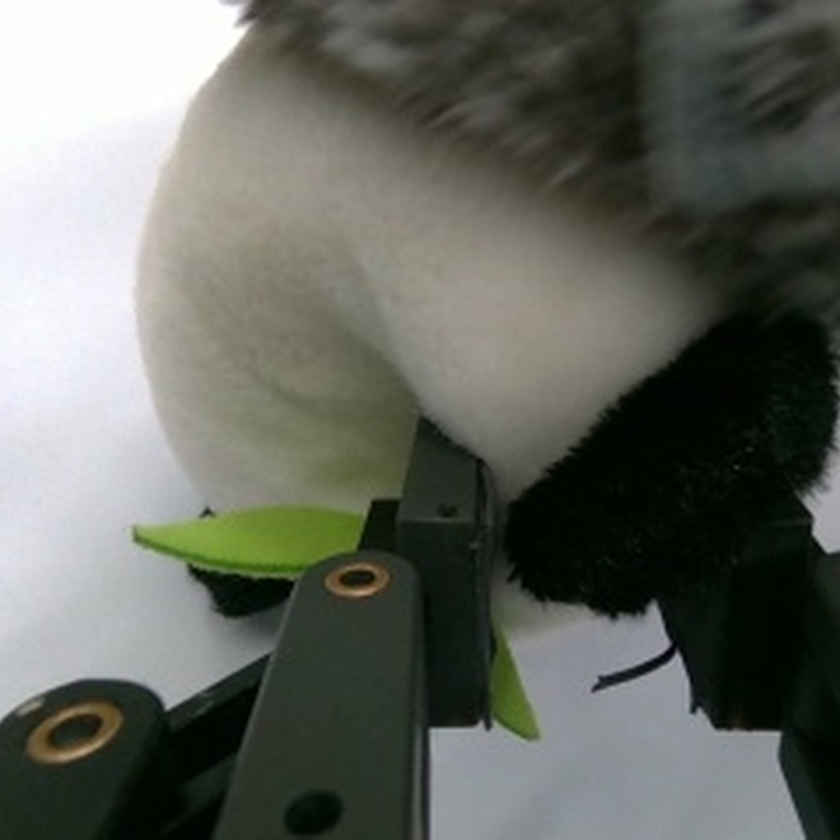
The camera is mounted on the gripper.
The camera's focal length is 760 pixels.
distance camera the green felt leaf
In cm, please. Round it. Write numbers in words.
Eleven centimetres

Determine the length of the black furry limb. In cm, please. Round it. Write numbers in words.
Four centimetres

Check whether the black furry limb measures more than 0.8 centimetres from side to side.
Yes

